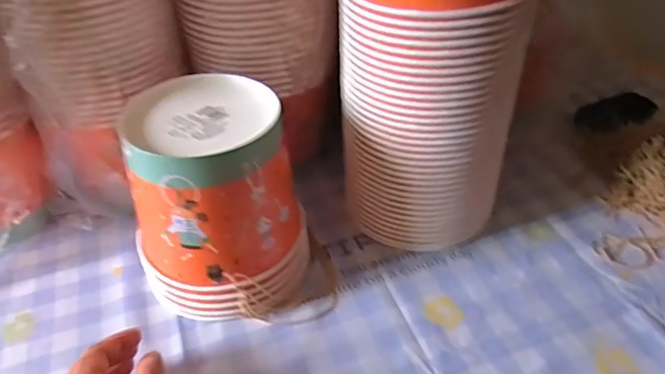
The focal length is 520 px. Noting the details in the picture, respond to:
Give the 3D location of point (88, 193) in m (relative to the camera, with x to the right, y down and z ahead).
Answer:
(-0.256, 0.007, 0.546)

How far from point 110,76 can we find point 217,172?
6.59 inches

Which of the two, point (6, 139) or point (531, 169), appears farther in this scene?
point (531, 169)

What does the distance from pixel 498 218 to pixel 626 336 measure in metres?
0.174

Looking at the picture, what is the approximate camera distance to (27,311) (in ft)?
1.683

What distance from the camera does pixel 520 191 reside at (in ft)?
2.046

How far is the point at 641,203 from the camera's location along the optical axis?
582 millimetres

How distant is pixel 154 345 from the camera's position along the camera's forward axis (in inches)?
18.73

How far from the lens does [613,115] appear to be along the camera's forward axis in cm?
69.3

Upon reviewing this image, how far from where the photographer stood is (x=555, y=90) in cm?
68.1

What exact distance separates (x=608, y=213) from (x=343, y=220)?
30.1cm

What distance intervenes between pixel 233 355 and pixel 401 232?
0.211 m

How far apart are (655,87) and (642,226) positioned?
34.0cm

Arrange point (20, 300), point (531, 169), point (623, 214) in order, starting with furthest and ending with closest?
point (531, 169) → point (623, 214) → point (20, 300)

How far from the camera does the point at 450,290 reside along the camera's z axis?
51.3cm

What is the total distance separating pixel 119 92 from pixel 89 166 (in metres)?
0.085

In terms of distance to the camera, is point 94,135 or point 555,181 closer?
point 94,135

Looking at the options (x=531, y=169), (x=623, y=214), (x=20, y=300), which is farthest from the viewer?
(x=531, y=169)

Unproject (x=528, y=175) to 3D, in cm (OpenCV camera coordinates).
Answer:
(24.2, -1.4, 64.1)

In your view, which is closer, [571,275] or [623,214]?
[571,275]

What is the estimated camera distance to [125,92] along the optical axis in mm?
503

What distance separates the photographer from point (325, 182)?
643 millimetres

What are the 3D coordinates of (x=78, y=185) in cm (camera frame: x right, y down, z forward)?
(-26.2, -0.1, 53.4)
